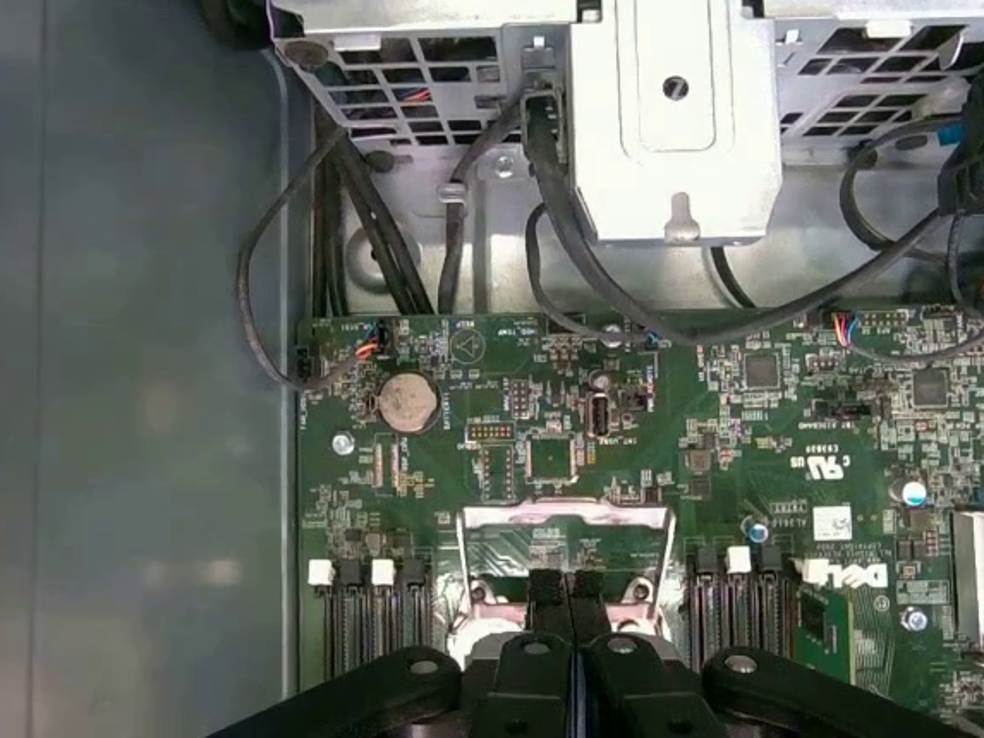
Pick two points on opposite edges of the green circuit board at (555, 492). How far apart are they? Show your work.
Physical size ≈ 22.6 cm
Edge pixels: (297, 471), (949, 525)
Size in the image = √((949 − 297)² + (525 − 471)²) = 654 px
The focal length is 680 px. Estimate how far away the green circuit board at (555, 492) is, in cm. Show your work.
Distance = focal length × physical size / size in the image = 680 × 22.6 / 654 = 23.5 cm
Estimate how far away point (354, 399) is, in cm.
23.9
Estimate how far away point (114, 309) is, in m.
0.14
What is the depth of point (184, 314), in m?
0.17
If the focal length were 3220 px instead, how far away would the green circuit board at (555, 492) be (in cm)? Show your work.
Distance = focal length × physical size / size in the image = 3220 × 22.6 / 654 = 111.3 cm
